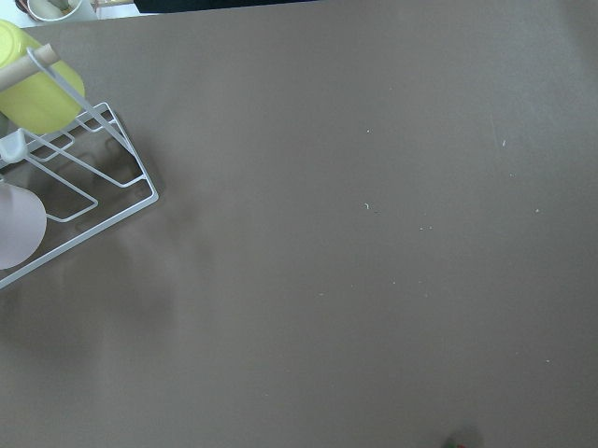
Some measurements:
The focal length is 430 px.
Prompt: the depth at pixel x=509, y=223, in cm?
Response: 45.1 cm or so.

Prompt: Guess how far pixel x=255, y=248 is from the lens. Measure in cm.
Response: 45.8 cm, roughly.

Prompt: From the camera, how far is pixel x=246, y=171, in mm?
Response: Roughly 480 mm from the viewpoint.

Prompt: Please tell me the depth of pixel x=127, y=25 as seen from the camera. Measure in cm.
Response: 53.4 cm.

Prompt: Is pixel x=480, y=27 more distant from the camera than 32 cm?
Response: Yes

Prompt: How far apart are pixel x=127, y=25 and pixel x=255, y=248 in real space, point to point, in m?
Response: ~0.327 m

